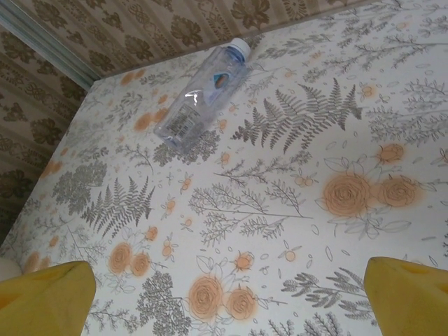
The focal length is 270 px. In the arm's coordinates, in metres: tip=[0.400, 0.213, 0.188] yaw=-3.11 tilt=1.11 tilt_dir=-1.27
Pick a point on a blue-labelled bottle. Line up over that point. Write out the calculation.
Blue-labelled bottle: at (193, 111)
Where the gripper would land: (333, 316)
Gap right in the image ≈ -0.110 m
Gap up in the image ≈ 0.241 m
Image right, in the arm's axes = (cos(yaw), sin(yaw)) = (cos(-3.11), sin(-3.11)) = (-1.000, -0.032)
Image up, in the arm's axes = (-sin(yaw), cos(yaw)) = (0.032, -1.000)
Move = gap right · image right + gap up · image up = -0.110 · (-1.000, -0.032) + 0.241 · (0.032, -1.000) = (0.118, -0.237) m
Target = tip + move = (0.400, 0.213) + (0.118, -0.237) = (0.518, -0.024) m
Distance to move = √(0.118² + (-0.237)²) = 0.265 m
Lined up already (within 0.02 m)? 0.265 ≥ 0.02, so no
